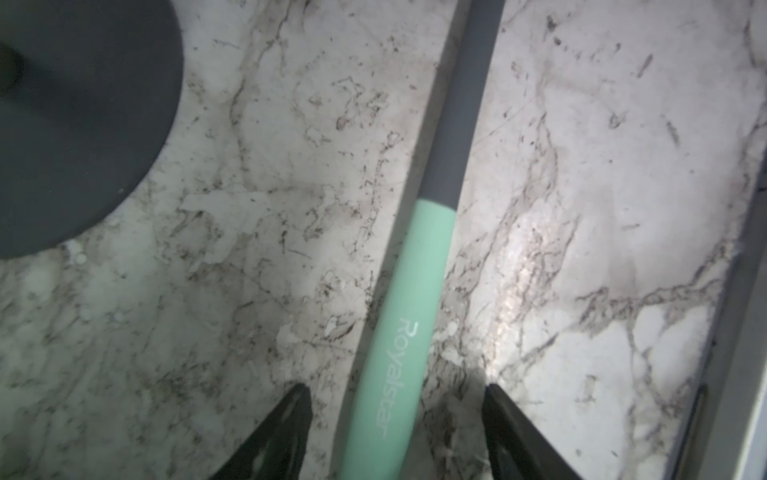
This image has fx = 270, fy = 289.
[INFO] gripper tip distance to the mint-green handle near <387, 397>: 0.02 metres
